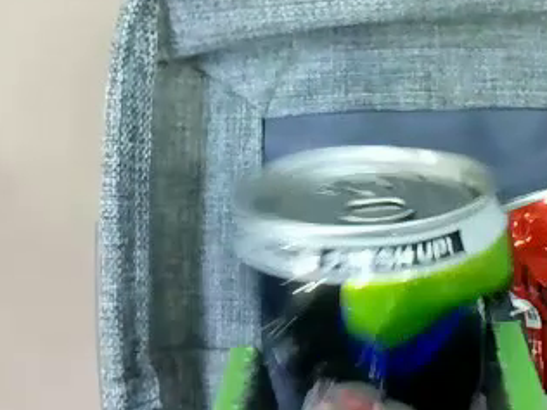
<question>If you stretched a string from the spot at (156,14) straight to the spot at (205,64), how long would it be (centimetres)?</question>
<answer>4.1 cm</answer>
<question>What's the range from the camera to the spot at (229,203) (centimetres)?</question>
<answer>26.6 cm</answer>
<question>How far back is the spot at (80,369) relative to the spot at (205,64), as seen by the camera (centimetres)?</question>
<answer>5.0 cm</answer>
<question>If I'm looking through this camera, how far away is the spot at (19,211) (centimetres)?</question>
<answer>31.0 cm</answer>
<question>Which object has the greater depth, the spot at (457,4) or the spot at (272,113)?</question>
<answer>The spot at (272,113)</answer>
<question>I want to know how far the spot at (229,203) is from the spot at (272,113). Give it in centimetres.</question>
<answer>4.2 cm</answer>
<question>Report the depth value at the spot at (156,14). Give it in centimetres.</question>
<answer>20.9 cm</answer>
